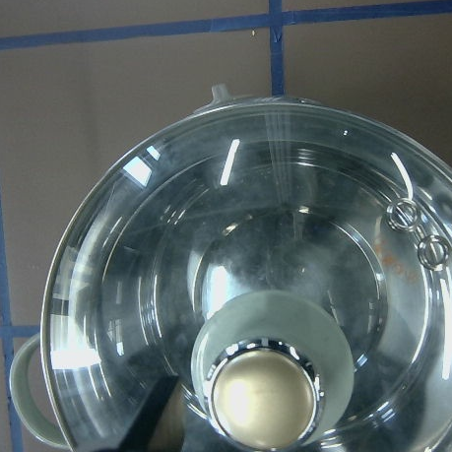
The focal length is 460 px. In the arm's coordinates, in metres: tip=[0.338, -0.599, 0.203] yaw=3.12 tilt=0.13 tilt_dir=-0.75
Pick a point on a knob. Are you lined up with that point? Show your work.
Knob: pixel (263, 398)
Spot straight below the gripper: (319, 371)
Error right in the image ≈ -0.020 m
Error up in the image ≈ -0.007 m
Image right, in the arm's axes = (cos(yaw), sin(yaw)) = (cos(3.12), sin(3.12)) = (-1.000, 0.022)
Image up, in the arm's axes = (-sin(yaw), cos(yaw)) = (-0.022, -1.000)
Move = error right * image right + error up * image up = -0.020 * (-1.000, 0.022) + (-0.007) * (-0.022, -1.000) = (0.020, 0.007) m
New position = tip + move = (0.338, -0.599) + (0.020, 0.007) = (0.358, -0.592) m
Distance to move = sqrt(0.020^2 + 0.007^2) = 0.021 m
Lined up (within 0.02 m)? 0.021 >= 0.02, so no
